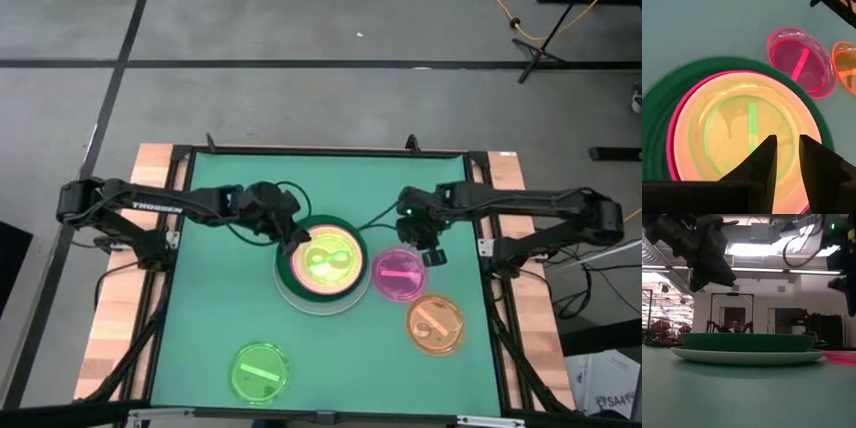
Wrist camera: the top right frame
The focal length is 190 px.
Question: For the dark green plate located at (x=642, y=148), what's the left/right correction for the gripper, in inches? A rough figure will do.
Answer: 5 in left

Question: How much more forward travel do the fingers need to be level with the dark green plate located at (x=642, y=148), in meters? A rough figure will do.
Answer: 0.06 m

